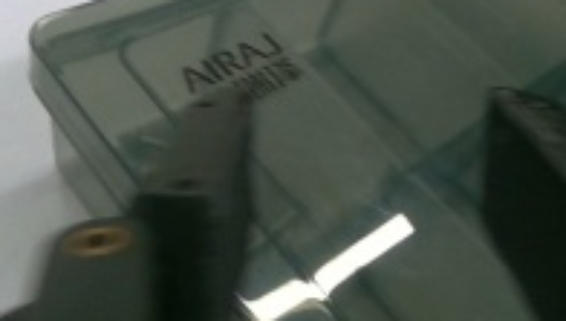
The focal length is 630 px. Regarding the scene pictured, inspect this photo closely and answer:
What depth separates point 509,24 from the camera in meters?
0.195

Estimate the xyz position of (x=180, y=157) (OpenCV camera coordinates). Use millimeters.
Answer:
(-14, 0, 85)

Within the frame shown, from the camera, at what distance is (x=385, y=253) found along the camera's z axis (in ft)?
0.440

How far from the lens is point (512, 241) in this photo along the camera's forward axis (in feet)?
0.305

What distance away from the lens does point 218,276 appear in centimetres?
7.9

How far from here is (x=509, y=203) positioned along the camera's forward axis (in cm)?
9.4

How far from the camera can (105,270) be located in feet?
0.224

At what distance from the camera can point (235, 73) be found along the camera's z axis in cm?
14.7

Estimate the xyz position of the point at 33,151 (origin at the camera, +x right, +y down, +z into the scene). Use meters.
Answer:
(-0.064, -0.002, 0.164)

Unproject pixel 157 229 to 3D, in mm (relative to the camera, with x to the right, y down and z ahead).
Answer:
(-15, 8, 77)

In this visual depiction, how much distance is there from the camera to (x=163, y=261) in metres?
0.078

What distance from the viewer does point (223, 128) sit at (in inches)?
3.69

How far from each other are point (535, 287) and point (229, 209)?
0.144ft
